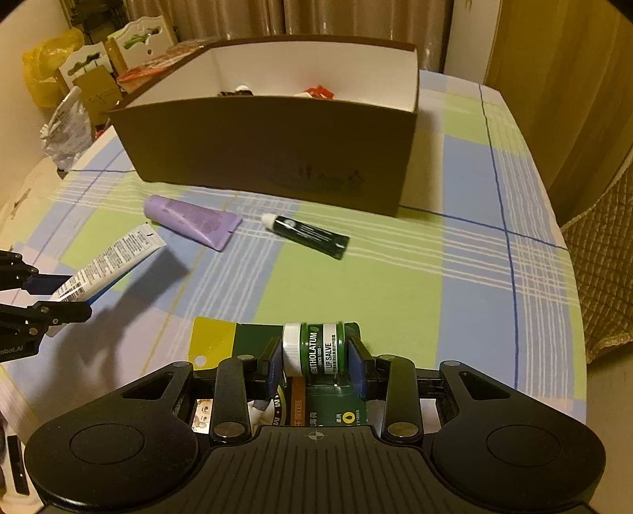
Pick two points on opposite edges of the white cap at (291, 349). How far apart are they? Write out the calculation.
Real size: about 2.7 cm
Edges: (291, 323), (292, 376)
Size in pixels = sqrt((292 - 291)^2 + (376 - 323)^2) = 53 px
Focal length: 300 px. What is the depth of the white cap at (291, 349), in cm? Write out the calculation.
Depth = focal length * real size / size in pixels = 300 * 2.7 / 53 = 15.3 cm
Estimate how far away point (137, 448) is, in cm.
4.3
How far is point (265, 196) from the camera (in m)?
0.307
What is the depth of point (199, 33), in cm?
116.4
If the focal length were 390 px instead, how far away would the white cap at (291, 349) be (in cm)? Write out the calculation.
Depth = focal length * real size / size in pixels = 390 * 2.7 / 53 = 19.9 cm
